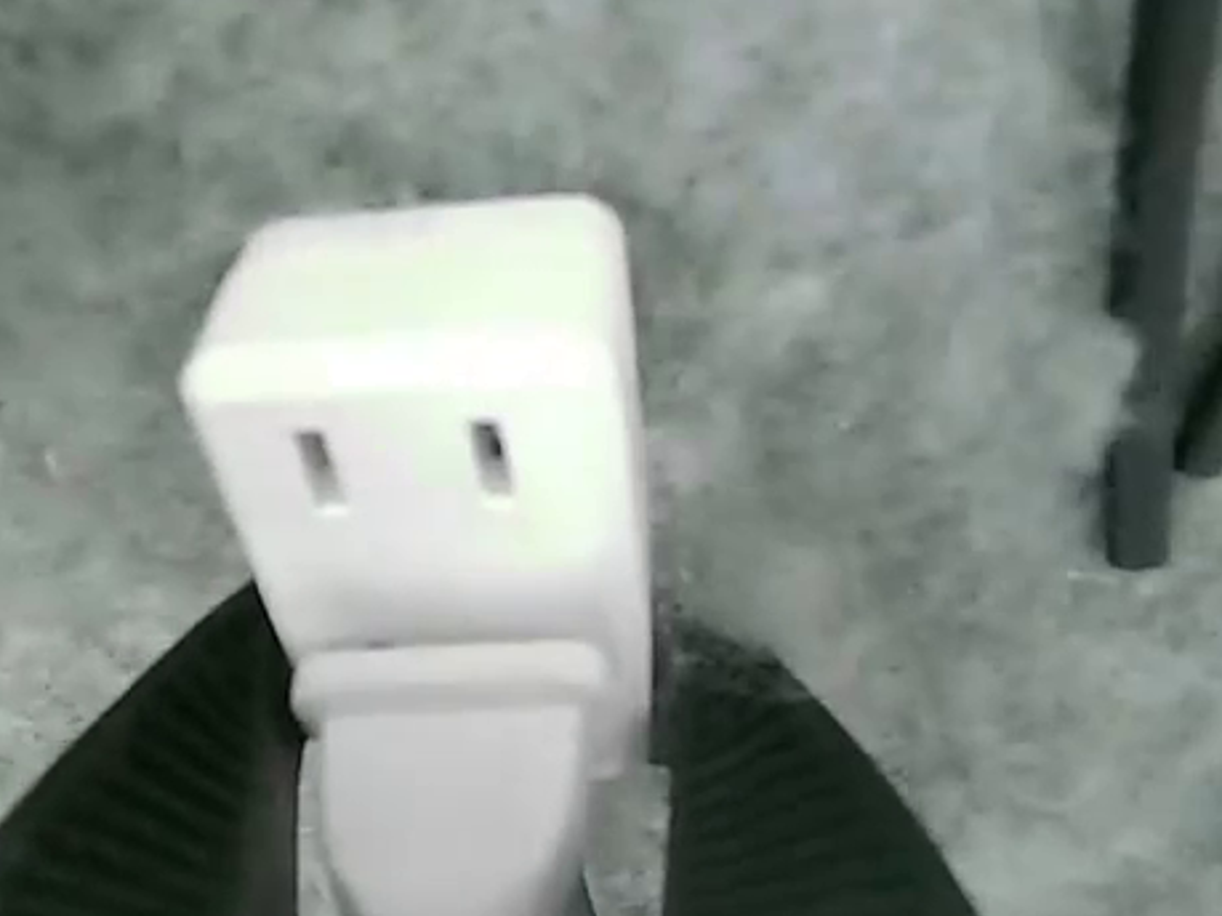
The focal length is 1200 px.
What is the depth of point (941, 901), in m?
0.086
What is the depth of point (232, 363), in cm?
9.1
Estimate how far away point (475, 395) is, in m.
0.091
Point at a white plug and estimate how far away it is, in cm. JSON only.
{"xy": [411, 382], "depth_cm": 9.0}
